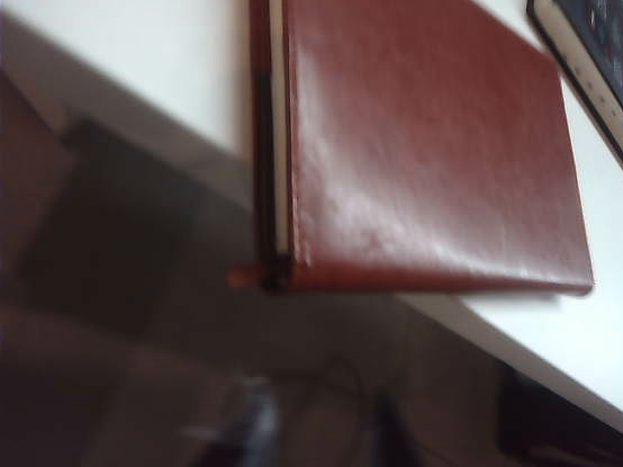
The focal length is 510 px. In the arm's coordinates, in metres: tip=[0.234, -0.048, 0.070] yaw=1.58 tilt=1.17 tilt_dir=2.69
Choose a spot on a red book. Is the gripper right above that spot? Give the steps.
Red book: pixel (416, 118)
Going straight down, the gripper lands at: (184, 413)
Offset right in the image ≈ 0.059 m
Offset up in the image ≈ 0.105 m
Image right, in the arm's axes = (cos(yaw), sin(yaw)) = (cos(1.58), sin(1.58)) = (-0.009, 1.000)
Image up, in the arm's axes = (-sin(yaw), cos(yaw)) = (-1.000, -0.009)
Move = offset right × image right + offset up × image up = 0.059 × (-0.009, 1.000) + 0.105 × (-1.000, -0.009) = (-0.106, 0.058) m
Target = tip + move = (0.234, -0.048) + (-0.106, 0.058) = (0.128, 0.010) m
Distance to move = √((-0.106)² + 0.058²) = 0.121 m
Lined up (within 0.02 m)? 0.121 ≥ 0.02, so no
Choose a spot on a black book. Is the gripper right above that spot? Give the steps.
Black book: pixel (607, 50)
Going straight down, the gripper lands at: (184, 413)
Offset right in the image ≈ 0.299 m
Offset up in the image ≈ 0.294 m
Image right, in the arm's axes = (cos(yaw), sin(yaw)) = (cos(1.58), sin(1.58)) = (-0.009, 1.000)
Image up, in the arm's axes = (-sin(yaw), cos(yaw)) = (-1.000, -0.009)
Move = offset right × image right + offset up × image up = 0.299 × (-0.009, 1.000) + 0.294 × (-1.000, -0.009) = (-0.297, 0.296) m
Target = tip + move = (0.234, -0.048) + (-0.297, 0.296) = (-0.063, 0.248) m
Distance to move = √((-0.297)² + 0.296²) = 0.419 m
Lined up (within 0.02 m)? 0.419 ≥ 0.02, so no
